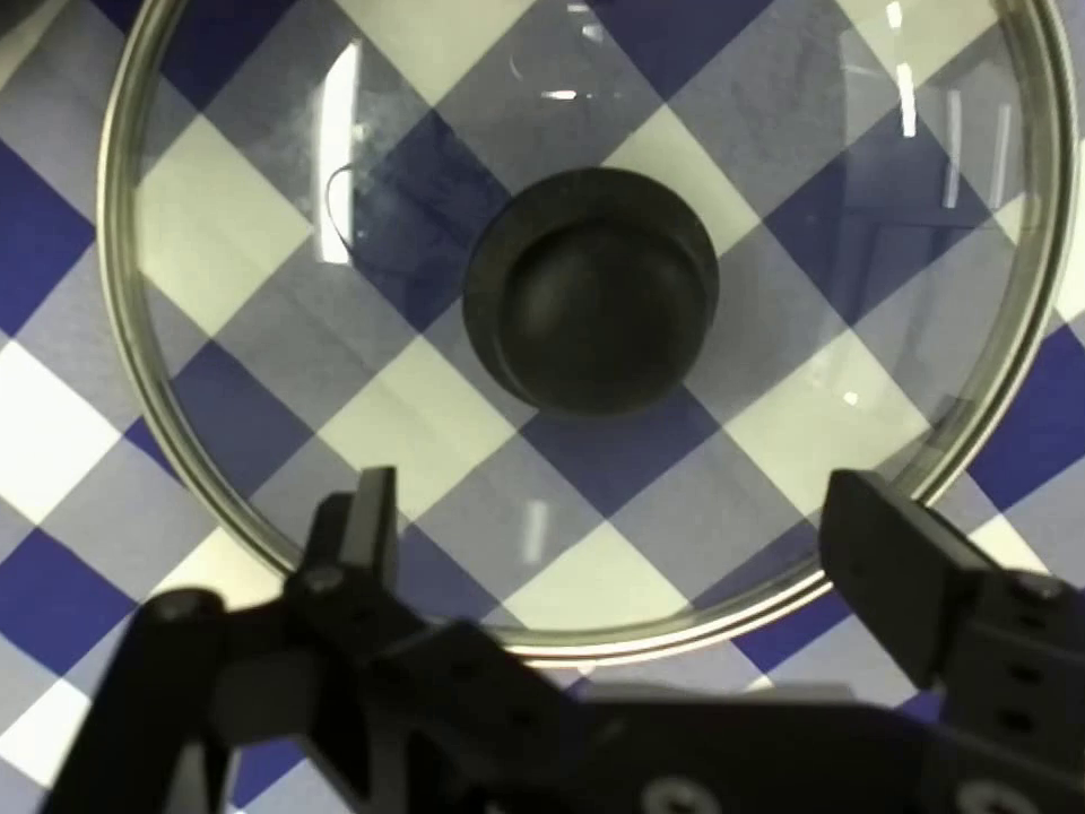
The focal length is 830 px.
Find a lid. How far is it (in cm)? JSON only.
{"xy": [604, 258], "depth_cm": 18.5}
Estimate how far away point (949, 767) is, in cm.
7.7
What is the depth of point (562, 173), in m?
0.21
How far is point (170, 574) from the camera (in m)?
0.27
